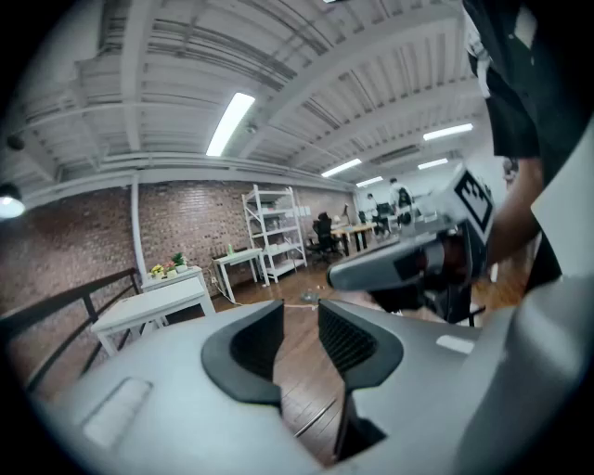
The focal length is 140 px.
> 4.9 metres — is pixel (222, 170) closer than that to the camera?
yes
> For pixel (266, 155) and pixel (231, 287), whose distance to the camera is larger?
pixel (266, 155)
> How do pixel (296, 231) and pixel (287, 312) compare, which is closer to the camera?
pixel (287, 312)
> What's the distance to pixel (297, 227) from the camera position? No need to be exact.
3.2 metres
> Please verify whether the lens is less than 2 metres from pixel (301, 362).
yes
